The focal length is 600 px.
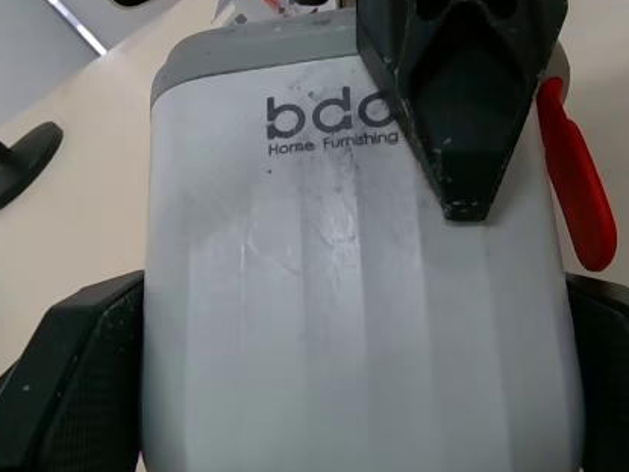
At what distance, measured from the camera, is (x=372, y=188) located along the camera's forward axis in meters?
0.080

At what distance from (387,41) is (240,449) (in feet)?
0.187

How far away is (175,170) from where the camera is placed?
0.091 metres

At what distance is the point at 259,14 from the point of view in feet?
1.170

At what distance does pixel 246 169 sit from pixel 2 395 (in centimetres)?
4.3

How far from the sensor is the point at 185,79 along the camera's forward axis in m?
0.098

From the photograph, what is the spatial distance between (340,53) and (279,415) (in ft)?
0.172

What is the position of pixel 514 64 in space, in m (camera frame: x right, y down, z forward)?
(0.025, -0.022, 0.077)

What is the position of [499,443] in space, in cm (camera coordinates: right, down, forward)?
(2.2, 2.4, 7.0)

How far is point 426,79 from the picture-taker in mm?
82

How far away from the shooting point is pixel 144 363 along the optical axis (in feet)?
0.272

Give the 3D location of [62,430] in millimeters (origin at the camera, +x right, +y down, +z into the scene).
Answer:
(-27, 21, 62)

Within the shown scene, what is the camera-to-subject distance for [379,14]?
84mm

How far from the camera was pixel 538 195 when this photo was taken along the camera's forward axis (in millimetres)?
80

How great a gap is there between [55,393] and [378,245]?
0.042 meters

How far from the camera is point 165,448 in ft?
0.247

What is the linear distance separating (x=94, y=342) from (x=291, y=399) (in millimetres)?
26
